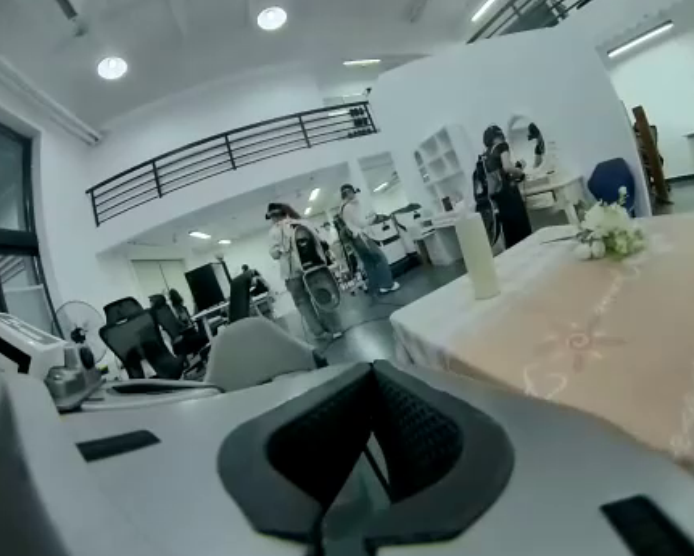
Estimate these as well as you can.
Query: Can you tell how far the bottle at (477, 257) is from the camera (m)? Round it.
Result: 0.45 m
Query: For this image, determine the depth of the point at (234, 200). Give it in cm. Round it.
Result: 430 cm
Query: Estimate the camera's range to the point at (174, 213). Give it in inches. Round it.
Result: 152 in
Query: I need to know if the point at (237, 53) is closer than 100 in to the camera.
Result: nope
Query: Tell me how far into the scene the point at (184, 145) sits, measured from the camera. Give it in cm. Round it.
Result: 387 cm
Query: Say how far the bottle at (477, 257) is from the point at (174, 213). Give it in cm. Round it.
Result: 492 cm
